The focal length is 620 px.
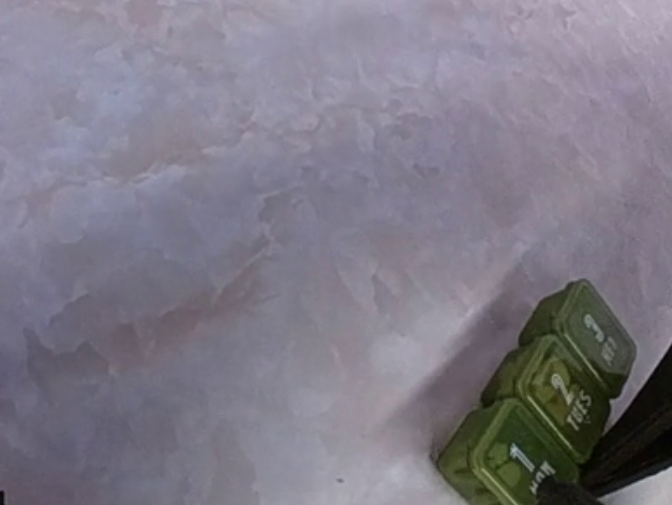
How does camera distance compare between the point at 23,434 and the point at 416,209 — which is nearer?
the point at 23,434

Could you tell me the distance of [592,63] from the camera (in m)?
0.33

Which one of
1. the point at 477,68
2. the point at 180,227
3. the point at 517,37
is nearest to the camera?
the point at 180,227

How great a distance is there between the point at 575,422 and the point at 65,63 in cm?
20.6

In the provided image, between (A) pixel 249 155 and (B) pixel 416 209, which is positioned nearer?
(A) pixel 249 155

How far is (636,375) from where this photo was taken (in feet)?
0.82

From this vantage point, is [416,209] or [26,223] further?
[416,209]

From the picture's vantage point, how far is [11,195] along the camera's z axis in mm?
159

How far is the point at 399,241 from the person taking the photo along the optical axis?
0.21 meters

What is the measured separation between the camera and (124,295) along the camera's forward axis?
6.52 inches

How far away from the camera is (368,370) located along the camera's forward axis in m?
0.19

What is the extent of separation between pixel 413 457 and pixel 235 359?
6.5cm

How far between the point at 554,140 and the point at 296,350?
0.17 metres

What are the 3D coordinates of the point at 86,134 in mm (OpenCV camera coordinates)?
(-77, -36, 176)

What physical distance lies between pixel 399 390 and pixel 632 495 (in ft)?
0.41

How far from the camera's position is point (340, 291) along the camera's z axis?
19.7cm

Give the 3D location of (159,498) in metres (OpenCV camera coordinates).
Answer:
(-0.046, 0.066, 0.150)

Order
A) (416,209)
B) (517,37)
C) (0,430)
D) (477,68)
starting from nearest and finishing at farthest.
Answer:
(0,430)
(416,209)
(477,68)
(517,37)

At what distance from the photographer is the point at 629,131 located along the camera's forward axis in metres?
0.32

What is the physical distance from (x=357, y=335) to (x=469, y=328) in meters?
0.05

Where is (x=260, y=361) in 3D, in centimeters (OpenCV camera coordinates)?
(-2.2, 3.2, 17.7)

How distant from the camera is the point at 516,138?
0.27 meters

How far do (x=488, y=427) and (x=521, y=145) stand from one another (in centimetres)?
13.7
